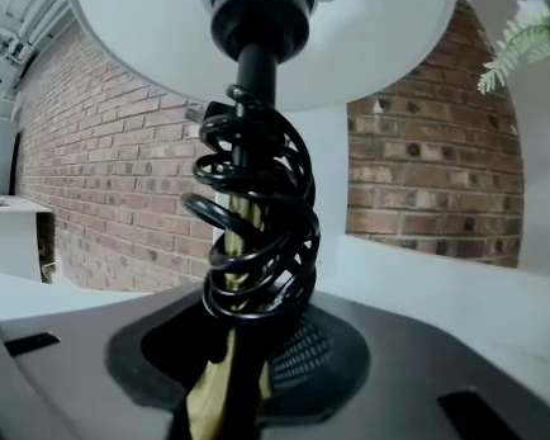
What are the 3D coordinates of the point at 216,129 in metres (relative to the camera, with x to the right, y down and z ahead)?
(-0.025, -0.038, 0.073)

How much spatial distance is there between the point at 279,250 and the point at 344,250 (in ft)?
0.97

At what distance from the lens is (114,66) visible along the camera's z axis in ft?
1.72

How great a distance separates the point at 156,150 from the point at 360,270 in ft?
2.10

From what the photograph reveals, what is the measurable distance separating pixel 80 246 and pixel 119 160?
50.0 cm

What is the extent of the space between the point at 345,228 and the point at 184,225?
42.9cm

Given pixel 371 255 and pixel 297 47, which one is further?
pixel 371 255

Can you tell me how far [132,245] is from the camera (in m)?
0.57

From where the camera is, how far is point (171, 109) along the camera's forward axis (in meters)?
0.50

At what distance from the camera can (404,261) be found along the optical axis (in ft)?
0.80

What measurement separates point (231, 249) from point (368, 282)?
276mm

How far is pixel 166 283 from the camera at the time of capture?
0.56 meters

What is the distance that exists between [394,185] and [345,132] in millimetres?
199

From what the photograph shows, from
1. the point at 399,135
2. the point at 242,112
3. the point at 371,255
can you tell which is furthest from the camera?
the point at 399,135

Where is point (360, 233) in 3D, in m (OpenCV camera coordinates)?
(0.205, 0.036, 0.454)

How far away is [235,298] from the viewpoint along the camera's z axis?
0.252 ft

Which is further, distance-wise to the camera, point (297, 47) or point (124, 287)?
point (124, 287)

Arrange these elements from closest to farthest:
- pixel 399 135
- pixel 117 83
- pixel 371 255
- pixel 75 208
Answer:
1. pixel 371 255
2. pixel 399 135
3. pixel 117 83
4. pixel 75 208

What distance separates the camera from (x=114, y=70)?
525mm

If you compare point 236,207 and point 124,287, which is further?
point 124,287

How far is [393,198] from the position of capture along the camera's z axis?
1.422 ft

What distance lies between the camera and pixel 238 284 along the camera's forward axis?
0.260ft

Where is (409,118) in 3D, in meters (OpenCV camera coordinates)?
(0.352, -0.240, 0.403)
